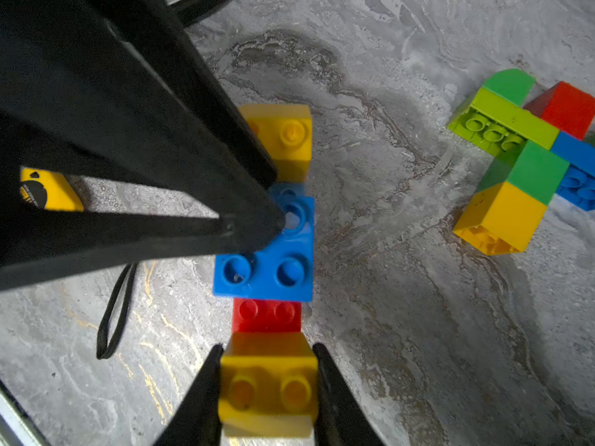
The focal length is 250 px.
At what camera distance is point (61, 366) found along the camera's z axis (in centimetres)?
18.5

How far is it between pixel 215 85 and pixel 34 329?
262 millimetres

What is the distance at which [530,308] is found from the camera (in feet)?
0.725

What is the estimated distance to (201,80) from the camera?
0.205 feet

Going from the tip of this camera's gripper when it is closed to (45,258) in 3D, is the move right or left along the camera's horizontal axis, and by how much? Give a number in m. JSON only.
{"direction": "left", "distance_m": 0.043}

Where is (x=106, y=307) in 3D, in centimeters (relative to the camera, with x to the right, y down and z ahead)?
(-16.2, 6.7, 19.5)

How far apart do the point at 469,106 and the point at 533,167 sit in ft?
0.202

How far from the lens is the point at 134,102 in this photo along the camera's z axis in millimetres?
35

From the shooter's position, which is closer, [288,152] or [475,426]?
[288,152]

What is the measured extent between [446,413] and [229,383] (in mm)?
199

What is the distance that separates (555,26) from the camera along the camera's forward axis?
27.2 cm

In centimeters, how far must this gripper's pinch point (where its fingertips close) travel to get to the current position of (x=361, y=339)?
13.2

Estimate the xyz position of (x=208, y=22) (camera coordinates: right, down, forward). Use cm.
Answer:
(-9.4, -19.7, 25.0)

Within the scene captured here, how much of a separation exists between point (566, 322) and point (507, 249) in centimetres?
7.6

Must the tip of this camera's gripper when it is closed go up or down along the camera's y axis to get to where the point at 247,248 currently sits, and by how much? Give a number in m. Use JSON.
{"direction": "up", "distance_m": 0.042}

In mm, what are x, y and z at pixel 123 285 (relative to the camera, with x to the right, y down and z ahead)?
(-149, 50, 198)

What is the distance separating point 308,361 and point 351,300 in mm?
136

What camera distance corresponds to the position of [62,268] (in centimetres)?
5.1

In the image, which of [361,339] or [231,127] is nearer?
[231,127]

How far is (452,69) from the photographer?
0.256 meters

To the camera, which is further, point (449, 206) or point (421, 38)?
point (421, 38)

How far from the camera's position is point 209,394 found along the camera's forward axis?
0.228ft

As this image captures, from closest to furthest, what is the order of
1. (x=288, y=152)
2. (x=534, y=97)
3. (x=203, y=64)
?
(x=203, y=64) → (x=288, y=152) → (x=534, y=97)

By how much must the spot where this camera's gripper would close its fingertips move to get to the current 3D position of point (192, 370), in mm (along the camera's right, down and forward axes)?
(-74, 61, 97)

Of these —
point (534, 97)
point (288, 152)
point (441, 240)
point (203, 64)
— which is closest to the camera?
point (203, 64)

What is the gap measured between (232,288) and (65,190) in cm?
21.4

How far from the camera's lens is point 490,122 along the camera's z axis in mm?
225
